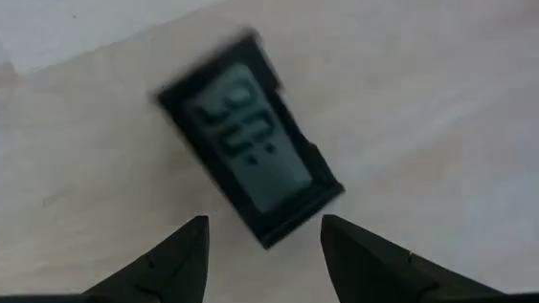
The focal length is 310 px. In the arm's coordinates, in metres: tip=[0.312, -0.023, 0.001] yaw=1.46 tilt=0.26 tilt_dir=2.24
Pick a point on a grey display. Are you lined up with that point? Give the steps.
Grey display: pixel (229, 110)
Going straight down, the gripper lands at: (264, 225)
Gap right in the picture: about -0.014 m
Gap up in the picture: about 0.040 m
Picture right, in the arm's axes = (cos(yaw), sin(yaw)) = (cos(1.46), sin(1.46)) = (0.111, 0.994)
Picture up, in the arm's axes = (-sin(yaw), cos(yaw)) = (-0.994, 0.111)
Move = gap right * picture right + gap up * picture up = -0.014 * (0.111, 0.994) + 0.040 * (-0.994, 0.111) = (-0.041, -0.009) m
Goal = tip + move = (0.312, -0.023) + (-0.041, -0.009) = (0.271, -0.032) m
Distance to move = sqrt((-0.041)^2 + (-0.009)^2) = 0.042 m
Lined up (within 0.02 m)? 0.042 >= 0.02, so no
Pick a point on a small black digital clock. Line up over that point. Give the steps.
Small black digital clock: pixel (267, 167)
Going straight down, the gripper lands at: (264, 225)
Gap right in the picture: about -0.001 m
Gap up in the picture: about 0.022 m
Picture right, in the arm's axes = (cos(yaw), sin(yaw)) = (cos(1.46), sin(1.46)) = (0.111, 0.994)
Picture up, in the arm's axes = (-sin(yaw), cos(yaw)) = (-0.994, 0.111)
Move = gap right * picture right + gap up * picture up = -0.001 * (0.111, 0.994) + 0.022 * (-0.994, 0.111) = (-0.022, 0.001) m
Goal = tip + move = (0.312, -0.023) + (-0.022, 0.001) = (0.290, -0.022) m
Distance to move = sqrt((-0.022)^2 + 0.001^2) = 0.022 m
Lined up already (within 0.02 m)? 0.022 >= 0.02, so no
